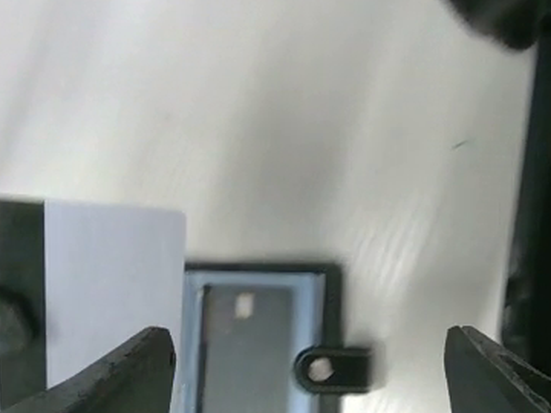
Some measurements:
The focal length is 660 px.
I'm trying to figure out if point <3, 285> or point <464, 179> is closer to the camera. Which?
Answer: Point <3, 285>
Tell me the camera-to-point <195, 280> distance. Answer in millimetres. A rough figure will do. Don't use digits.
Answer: Three hundred fifty millimetres
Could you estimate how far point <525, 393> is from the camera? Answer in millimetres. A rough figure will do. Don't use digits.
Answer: Ninety-six millimetres
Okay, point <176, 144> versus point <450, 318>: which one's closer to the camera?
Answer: Point <450, 318>
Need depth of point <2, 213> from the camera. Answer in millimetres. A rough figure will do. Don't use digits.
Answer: One hundred sixty-eight millimetres
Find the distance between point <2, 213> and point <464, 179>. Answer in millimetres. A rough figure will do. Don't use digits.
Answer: Two hundred six millimetres
